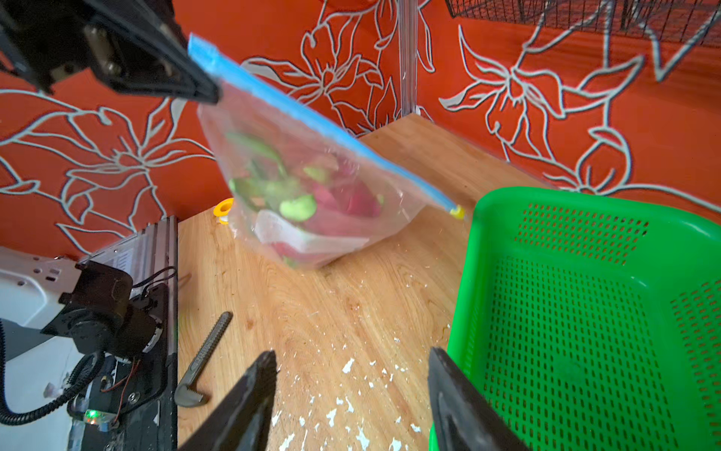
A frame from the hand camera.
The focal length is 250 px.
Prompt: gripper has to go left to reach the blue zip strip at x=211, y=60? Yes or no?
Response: yes

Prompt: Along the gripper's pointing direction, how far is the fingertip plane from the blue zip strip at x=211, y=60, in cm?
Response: about 14.9 cm

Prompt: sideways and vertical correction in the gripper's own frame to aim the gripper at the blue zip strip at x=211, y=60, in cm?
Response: left by 10.5 cm; up by 10.3 cm

